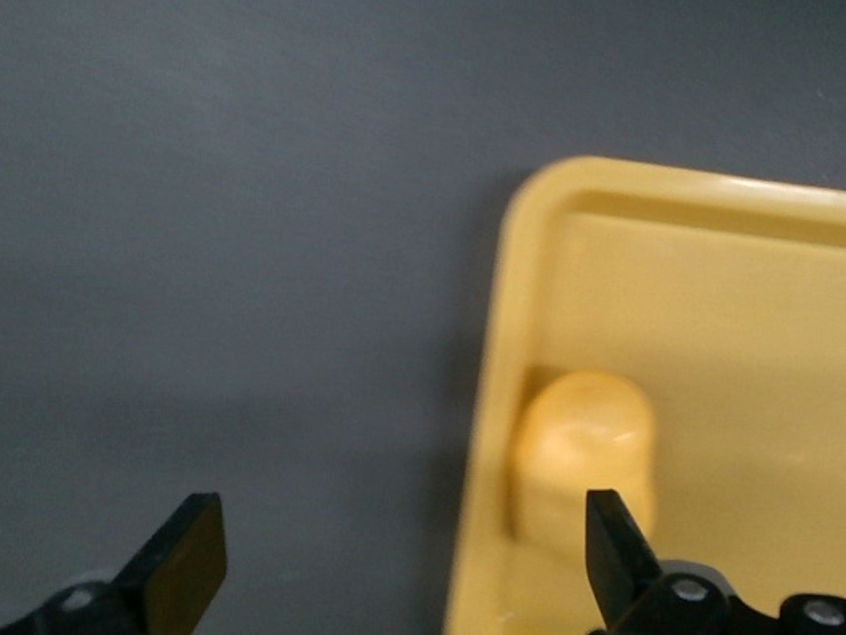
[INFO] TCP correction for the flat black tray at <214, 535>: No flat black tray in this image
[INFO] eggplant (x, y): Eggplant not visible
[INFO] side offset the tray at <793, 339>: 7.2 inches right
